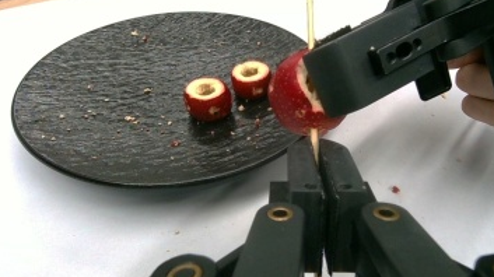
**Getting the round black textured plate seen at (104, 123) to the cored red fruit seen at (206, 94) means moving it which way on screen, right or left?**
Right

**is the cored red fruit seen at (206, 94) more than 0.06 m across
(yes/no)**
No

